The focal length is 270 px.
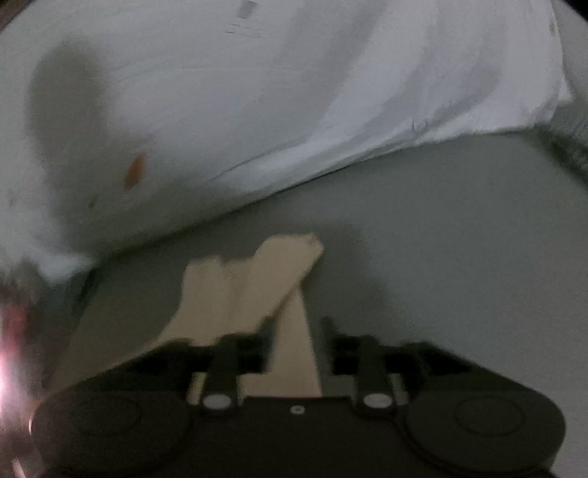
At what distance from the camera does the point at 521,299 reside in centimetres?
16.7

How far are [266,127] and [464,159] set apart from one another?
0.291 meters

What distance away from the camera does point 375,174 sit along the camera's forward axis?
382 mm

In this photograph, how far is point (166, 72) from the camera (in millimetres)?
266

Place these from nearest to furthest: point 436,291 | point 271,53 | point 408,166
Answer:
point 436,291, point 271,53, point 408,166

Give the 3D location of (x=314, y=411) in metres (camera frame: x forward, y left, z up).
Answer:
(0.053, -0.003, -0.035)

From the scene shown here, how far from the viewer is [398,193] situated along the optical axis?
0.329m

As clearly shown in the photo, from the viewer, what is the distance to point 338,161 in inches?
16.09

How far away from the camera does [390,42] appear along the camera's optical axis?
276mm

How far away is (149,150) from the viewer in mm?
335

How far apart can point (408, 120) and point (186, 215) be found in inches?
15.70

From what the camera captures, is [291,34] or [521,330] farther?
[291,34]

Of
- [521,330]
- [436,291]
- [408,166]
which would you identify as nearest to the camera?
[521,330]

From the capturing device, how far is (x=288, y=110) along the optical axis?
13.23 inches

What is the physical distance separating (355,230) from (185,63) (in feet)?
0.998

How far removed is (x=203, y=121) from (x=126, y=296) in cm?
31.1

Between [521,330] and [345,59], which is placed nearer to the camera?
[521,330]

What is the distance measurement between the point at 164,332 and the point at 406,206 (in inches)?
12.64

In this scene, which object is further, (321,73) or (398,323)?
(321,73)

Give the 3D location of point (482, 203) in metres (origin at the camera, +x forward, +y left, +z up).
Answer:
(0.259, -0.209, 0.059)

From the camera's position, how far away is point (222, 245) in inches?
15.31

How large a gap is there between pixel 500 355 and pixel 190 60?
1.448 ft

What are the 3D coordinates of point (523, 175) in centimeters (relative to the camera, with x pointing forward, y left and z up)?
(26.2, -29.7, 10.5)
